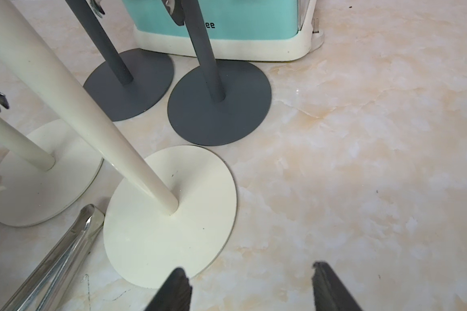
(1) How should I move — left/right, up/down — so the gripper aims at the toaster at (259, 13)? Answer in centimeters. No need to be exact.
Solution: 1 cm to the right and 6 cm up
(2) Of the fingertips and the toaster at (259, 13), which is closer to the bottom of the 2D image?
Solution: the fingertips
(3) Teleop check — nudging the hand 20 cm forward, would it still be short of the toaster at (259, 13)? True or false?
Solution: true
